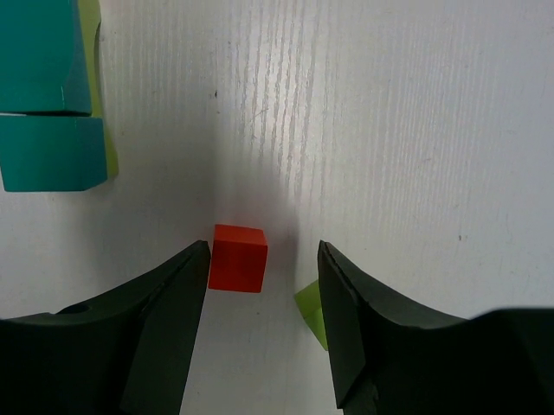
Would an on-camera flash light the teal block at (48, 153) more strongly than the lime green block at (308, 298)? Yes
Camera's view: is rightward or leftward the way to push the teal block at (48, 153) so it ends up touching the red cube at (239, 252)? Rightward
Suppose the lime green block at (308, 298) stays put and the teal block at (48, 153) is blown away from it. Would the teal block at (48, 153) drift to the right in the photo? No
